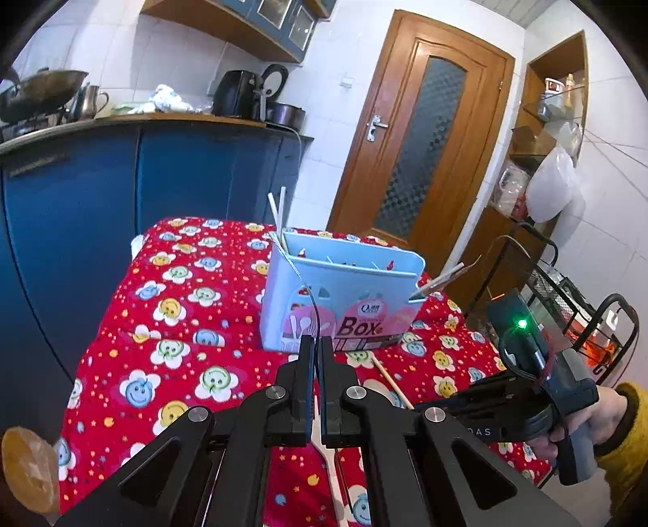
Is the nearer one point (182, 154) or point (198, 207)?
point (182, 154)

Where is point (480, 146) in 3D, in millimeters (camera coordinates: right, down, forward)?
(1014, -824, 1167)

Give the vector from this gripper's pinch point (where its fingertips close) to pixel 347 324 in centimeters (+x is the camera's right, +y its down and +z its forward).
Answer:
(3.0, 1.4, 12.7)

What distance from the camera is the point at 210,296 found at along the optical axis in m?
0.29

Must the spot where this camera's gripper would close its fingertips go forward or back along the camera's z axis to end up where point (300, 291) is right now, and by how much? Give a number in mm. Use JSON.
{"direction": "forward", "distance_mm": 95}

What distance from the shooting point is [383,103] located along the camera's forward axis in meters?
1.23

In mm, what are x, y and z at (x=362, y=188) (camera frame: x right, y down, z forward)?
(281, -573, 1521)

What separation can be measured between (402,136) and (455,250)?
0.82 meters

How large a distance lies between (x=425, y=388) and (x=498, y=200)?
1339 millimetres

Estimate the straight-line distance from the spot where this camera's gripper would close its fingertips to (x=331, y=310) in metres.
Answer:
0.11

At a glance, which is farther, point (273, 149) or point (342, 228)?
point (342, 228)

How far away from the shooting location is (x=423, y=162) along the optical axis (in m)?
1.34

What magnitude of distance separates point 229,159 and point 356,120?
94.3 cm

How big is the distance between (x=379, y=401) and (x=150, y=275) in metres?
0.33

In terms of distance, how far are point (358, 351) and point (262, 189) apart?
1.13m

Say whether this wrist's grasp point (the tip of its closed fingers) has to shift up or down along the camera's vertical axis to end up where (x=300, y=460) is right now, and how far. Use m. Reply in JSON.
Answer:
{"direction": "down", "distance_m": 0.111}

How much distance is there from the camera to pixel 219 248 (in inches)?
15.42

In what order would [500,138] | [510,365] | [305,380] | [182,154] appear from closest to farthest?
[305,380] < [510,365] < [182,154] < [500,138]

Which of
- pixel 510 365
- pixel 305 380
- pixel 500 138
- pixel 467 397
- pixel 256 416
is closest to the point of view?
pixel 256 416

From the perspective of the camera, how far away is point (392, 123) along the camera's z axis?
127.7 centimetres

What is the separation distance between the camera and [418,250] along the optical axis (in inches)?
63.08

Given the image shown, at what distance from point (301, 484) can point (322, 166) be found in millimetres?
1671

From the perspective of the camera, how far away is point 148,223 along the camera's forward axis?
0.60 metres

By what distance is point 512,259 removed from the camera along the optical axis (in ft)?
2.45

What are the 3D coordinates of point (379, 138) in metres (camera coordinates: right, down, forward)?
(0.378, -0.860, 1.344)

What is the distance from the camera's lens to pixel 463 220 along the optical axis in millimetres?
1411

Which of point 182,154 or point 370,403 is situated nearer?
point 370,403
